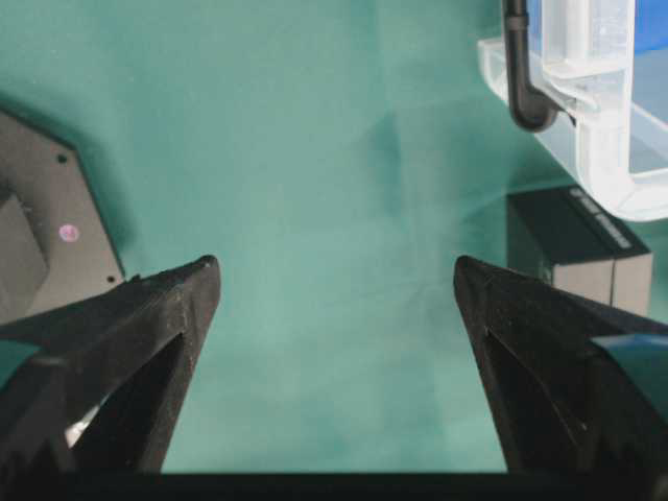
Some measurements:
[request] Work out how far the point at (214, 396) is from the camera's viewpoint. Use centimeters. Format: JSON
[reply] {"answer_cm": 47.6}
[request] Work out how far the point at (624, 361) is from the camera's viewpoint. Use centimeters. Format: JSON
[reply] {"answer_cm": 9.3}
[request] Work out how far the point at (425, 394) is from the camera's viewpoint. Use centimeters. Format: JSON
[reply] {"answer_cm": 48.6}
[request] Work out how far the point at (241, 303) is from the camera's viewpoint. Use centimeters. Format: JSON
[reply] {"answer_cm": 43.9}
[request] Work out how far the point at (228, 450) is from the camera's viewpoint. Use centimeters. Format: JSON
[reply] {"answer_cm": 50.3}
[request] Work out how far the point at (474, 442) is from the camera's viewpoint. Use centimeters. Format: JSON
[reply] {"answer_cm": 51.2}
